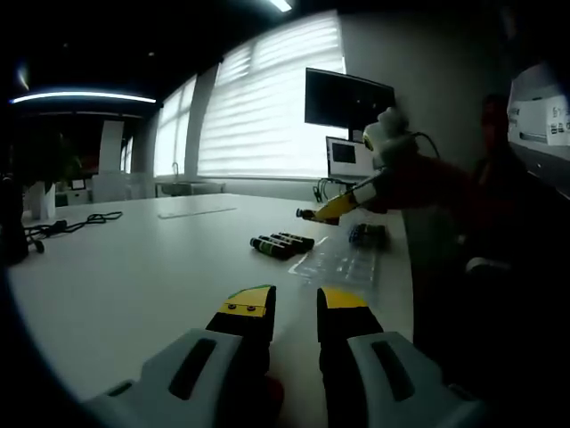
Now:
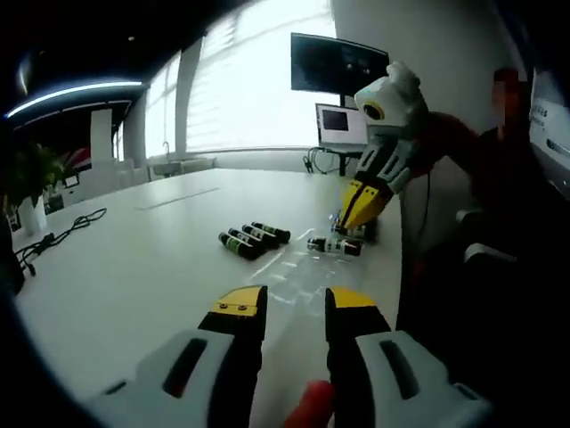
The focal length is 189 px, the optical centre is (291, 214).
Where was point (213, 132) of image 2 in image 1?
[224, 158]
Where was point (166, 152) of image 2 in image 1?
[175, 173]
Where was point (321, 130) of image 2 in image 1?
[331, 162]
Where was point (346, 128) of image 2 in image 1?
[353, 161]
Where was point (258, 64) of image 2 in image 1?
[272, 95]
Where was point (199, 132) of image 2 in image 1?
[211, 157]
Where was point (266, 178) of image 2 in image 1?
[279, 204]
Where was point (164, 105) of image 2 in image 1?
[176, 126]
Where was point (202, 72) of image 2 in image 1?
[217, 98]
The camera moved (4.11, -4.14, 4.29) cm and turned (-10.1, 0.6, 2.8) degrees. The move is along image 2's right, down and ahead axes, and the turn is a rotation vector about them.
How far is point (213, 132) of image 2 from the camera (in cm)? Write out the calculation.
In image 1: (224, 158)
Lens distortion: too large to triangulate
Depth ≈ 201.4 cm
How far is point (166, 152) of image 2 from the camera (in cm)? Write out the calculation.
In image 1: (175, 173)
Lens distortion: too large to triangulate
Depth ≈ 277.2 cm
